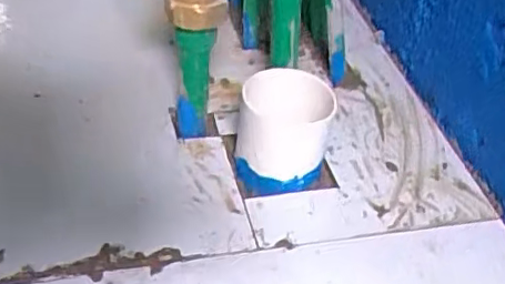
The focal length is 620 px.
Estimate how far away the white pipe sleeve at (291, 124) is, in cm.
50.2
